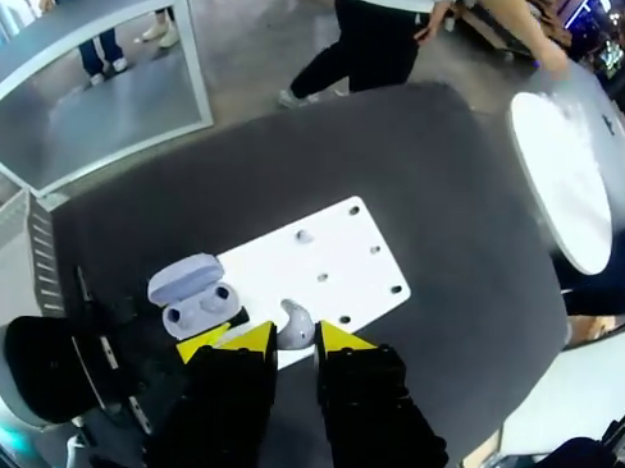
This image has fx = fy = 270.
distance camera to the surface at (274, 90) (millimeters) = 1312
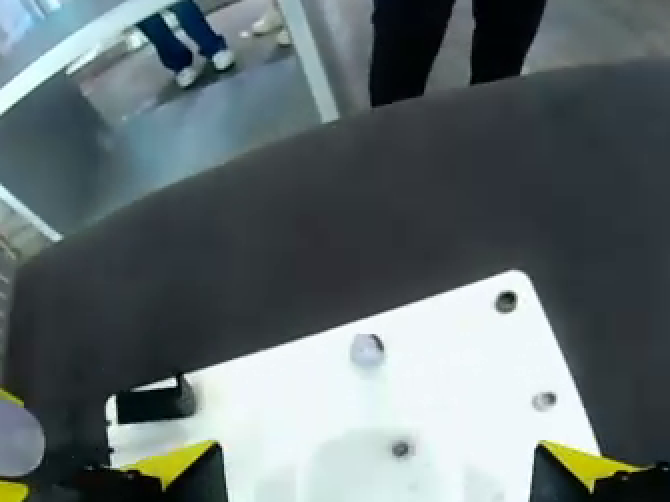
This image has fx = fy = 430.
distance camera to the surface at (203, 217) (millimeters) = 330
